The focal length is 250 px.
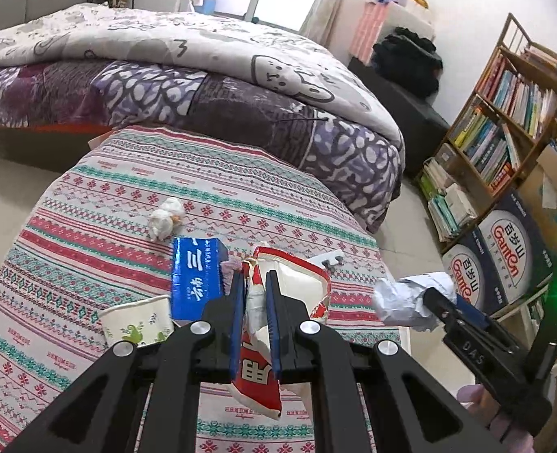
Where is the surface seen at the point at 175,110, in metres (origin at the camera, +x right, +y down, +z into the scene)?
(-0.210, -0.241, 0.449)

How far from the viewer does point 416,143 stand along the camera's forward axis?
111.7 cm

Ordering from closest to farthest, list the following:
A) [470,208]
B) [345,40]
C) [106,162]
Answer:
1. [106,162]
2. [470,208]
3. [345,40]

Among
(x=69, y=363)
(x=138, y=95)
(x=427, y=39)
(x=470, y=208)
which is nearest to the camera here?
(x=69, y=363)

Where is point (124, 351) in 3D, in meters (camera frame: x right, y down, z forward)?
(-0.046, 0.039, 0.060)

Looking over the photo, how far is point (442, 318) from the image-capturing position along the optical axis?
165 millimetres

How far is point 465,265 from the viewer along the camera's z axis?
81.8 centimetres

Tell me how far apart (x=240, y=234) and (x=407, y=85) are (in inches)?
68.79

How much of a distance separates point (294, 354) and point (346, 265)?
0.34m

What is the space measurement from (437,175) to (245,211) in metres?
1.15

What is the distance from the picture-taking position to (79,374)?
169mm

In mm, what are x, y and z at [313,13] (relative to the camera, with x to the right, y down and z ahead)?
(372, -1890, 1626)

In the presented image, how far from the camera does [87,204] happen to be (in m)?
0.29

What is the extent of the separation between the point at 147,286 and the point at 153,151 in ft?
0.86

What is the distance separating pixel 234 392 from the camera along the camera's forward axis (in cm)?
12.0

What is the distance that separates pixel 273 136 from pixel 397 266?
2.138 ft

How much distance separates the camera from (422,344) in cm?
56.1

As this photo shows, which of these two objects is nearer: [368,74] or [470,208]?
[470,208]

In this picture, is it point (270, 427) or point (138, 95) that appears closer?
point (270, 427)

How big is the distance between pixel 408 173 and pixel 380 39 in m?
1.12

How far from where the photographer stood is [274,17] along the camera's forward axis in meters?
1.81

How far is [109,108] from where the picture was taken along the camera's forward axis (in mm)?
420

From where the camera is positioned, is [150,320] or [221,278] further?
[221,278]
